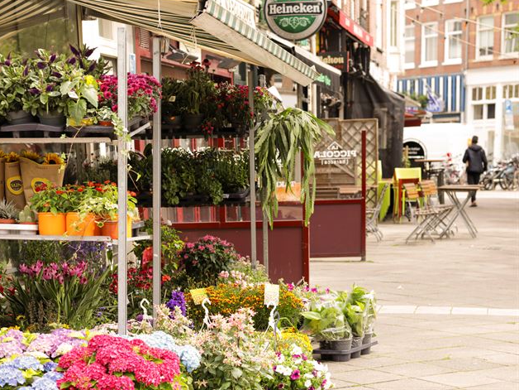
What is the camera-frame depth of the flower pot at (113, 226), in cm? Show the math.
Edge pixels: (100, 230), (132, 226)
Physical span across the line of sight ≈ 16.8 cm
Span in the image = √((132 − 100)² + (230 − 226)²) = 32 px
Focal length ≈ 880 px
Depth = focal length × physical span / span in the image = 880 × 16.8 / 32 = 462.0 cm
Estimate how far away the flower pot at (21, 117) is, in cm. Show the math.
Edge pixels: (6, 118), (32, 116)
Physical span across the line of sight ≈ 13.4 cm
Span in the image = √((32 − 6)² + (118 − 116)²) = 26 px
Depth = focal length × physical span / span in the image = 880 × 13.4 / 26 = 453.5 cm
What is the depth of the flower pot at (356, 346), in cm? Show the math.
Edge pixels: (357, 337), (356, 358)
Physical span across the line of sight ≈ 16.6 cm
Span in the image = √((357 − 356)² + (358 − 337)²) = 21 px
Depth = focal length × physical span / span in the image = 880 × 16.6 / 21 = 695.6 cm
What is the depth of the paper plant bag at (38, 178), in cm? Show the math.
Edge pixels: (19, 168), (65, 168)
Physical span across the line of sight ≈ 26.6 cm
Span in the image = 65 − 19 = 46 px
Depth = focal length × physical span / span in the image = 880 × 26.6 / 46 = 508.9 cm
